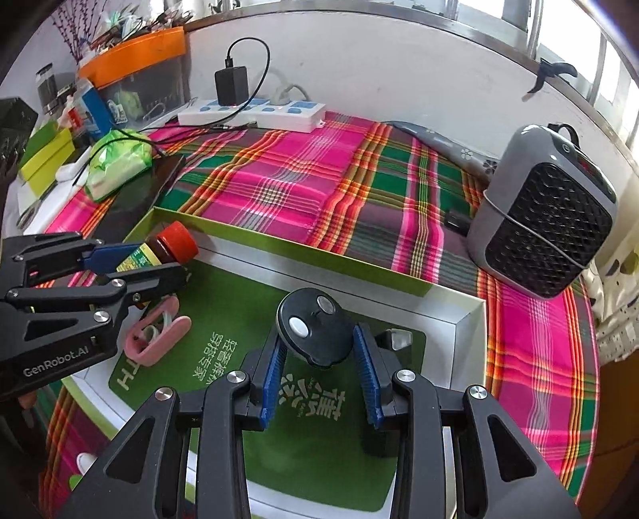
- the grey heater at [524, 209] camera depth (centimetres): 11.7
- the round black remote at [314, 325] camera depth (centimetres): 10.6
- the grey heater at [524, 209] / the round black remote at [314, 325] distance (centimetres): 15.3
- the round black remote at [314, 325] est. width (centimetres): 3.9
